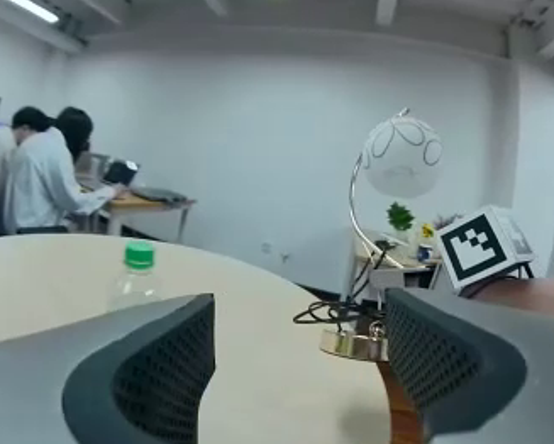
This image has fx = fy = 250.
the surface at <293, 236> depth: 2.53 metres.
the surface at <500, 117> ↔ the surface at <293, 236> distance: 2.41 metres.
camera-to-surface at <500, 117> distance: 1.83 metres.
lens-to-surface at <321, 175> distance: 2.37 metres.
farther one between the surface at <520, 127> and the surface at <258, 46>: The surface at <258, 46>.
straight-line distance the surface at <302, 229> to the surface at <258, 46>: 1.99 metres.
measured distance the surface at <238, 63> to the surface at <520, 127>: 2.92 metres.
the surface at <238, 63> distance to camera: 2.41 metres.
